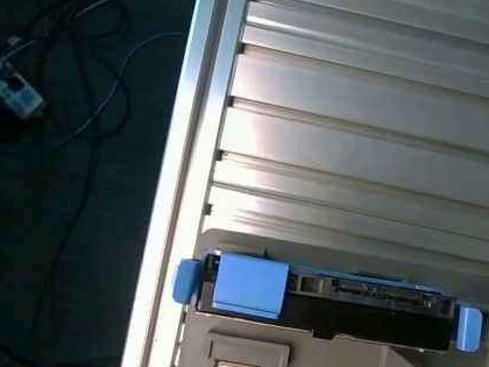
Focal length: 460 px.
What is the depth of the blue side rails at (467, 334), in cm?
16.7
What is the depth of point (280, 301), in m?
0.173
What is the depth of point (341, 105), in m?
0.333
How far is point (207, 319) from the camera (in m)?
0.322
